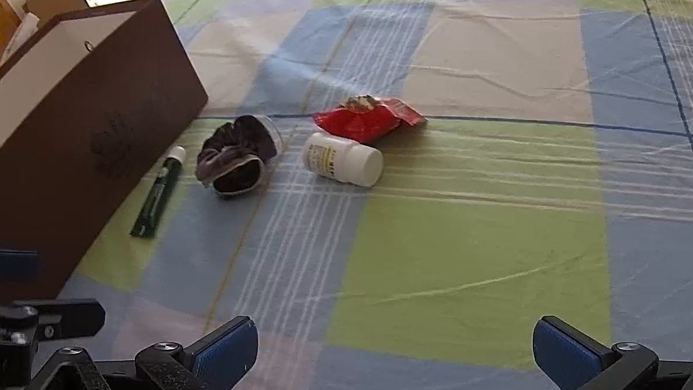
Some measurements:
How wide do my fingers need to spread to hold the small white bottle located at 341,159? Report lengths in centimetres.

2.7 centimetres

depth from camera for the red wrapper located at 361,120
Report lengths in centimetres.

28.7 centimetres

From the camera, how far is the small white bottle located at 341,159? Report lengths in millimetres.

273 millimetres

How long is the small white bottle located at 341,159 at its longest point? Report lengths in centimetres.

5.4 centimetres

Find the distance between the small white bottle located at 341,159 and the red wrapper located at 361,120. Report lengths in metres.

0.033 metres

